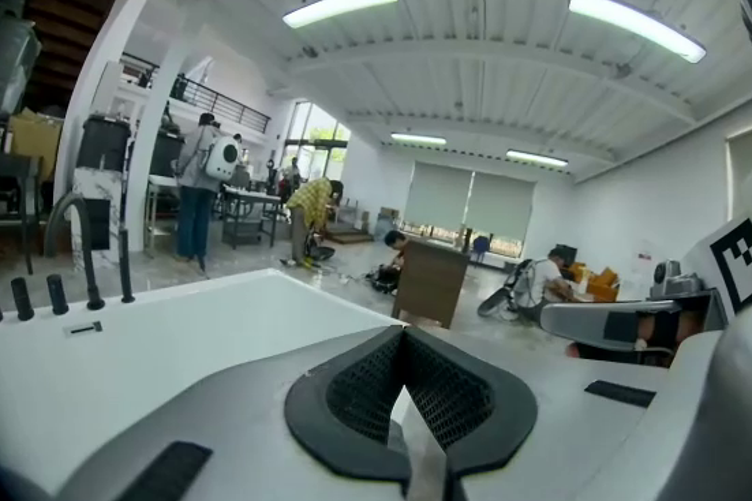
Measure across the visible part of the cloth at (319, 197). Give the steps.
True size: about 46.0 cm
Edges: (303, 214), (331, 186)
Apparent size = sqrt((331 - 303)^2 + (214 - 186)^2) = 40 px
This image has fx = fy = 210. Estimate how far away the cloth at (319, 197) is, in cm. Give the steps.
Distance = focal length * true size / apparent size = 210 * 46.0 / 40 = 241.5 cm
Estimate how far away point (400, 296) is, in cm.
155.5
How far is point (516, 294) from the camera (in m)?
2.188
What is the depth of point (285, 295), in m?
0.750
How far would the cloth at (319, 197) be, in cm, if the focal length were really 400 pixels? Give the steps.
Distance = focal length * true size / apparent size = 400 * 46.0 / 40 = 460.0 cm
